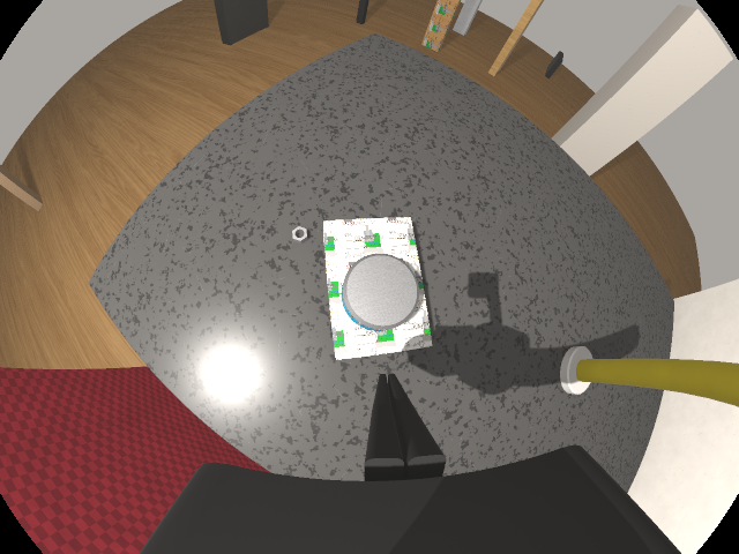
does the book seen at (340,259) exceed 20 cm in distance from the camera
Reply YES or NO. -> YES
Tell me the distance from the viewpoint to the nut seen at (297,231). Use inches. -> approx. 13.7 in
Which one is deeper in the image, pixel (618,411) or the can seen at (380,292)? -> pixel (618,411)
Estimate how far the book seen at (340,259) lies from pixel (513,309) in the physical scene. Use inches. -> approx. 11.0 in
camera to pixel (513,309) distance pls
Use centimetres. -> approx. 37.8 cm
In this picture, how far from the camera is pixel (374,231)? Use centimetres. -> approx. 33.7 cm
